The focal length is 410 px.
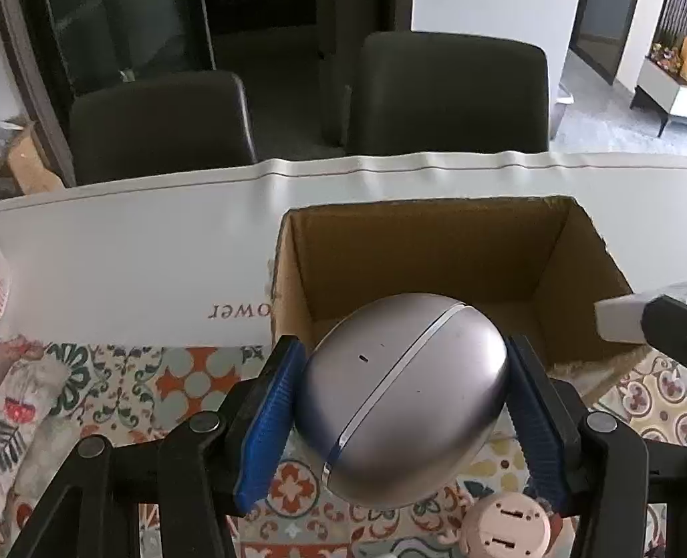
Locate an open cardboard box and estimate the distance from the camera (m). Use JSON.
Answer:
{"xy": [447, 254], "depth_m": 0.335}

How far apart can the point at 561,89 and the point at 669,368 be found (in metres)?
1.838

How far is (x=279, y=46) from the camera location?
270.9 centimetres

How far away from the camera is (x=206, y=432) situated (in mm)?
82

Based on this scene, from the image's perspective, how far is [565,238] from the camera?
0.309 metres

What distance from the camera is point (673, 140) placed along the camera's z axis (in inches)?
73.36

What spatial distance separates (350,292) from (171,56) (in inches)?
56.74

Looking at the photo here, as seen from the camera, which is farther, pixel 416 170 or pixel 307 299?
pixel 416 170

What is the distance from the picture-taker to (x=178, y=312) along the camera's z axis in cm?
44.0

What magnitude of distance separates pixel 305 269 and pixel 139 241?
30.2 centimetres

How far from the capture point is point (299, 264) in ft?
1.104

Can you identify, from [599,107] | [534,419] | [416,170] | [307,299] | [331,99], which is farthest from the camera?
[599,107]

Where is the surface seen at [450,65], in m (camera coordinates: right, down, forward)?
(0.186, -0.384, 0.653)

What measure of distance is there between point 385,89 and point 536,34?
0.921 meters

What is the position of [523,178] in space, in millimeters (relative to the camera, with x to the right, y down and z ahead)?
(260, -144, 544)

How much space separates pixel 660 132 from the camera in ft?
6.170

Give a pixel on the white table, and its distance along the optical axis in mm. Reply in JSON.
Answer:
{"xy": [140, 240], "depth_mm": 513}

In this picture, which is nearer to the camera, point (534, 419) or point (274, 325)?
point (534, 419)

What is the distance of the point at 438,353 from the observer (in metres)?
0.098
